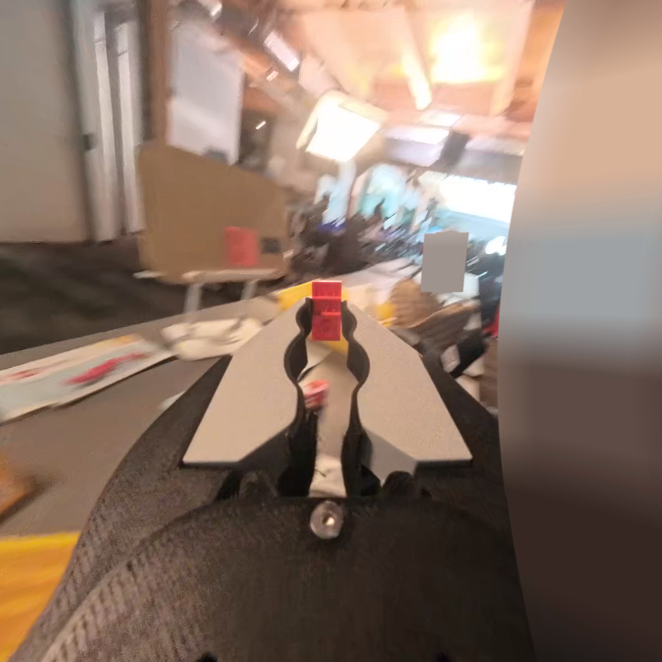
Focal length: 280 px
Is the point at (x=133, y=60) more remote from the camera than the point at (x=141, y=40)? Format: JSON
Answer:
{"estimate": true}
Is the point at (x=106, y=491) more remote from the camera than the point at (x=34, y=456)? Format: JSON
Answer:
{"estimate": false}
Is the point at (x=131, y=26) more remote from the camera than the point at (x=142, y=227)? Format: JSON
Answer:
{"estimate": true}
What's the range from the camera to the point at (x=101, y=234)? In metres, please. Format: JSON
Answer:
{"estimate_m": 3.50}
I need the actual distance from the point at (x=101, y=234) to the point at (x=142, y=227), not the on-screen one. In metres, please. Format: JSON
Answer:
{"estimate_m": 4.11}
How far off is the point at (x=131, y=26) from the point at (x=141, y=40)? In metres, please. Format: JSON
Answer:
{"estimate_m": 1.47}
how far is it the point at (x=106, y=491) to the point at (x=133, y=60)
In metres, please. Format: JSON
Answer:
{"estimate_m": 4.89}
